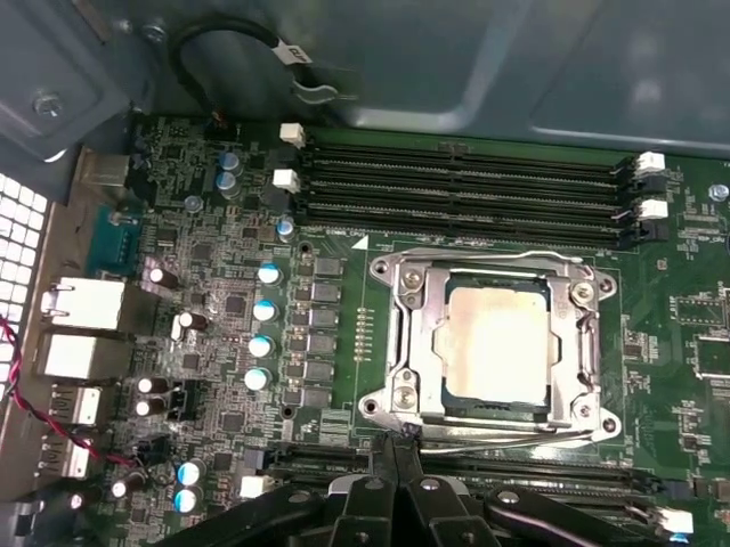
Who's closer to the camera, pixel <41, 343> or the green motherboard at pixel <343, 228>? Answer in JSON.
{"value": "pixel <41, 343>"}
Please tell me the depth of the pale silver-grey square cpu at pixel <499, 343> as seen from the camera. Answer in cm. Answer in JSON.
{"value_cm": 17.6}
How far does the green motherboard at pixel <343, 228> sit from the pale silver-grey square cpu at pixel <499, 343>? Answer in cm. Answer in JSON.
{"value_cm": 7.9}
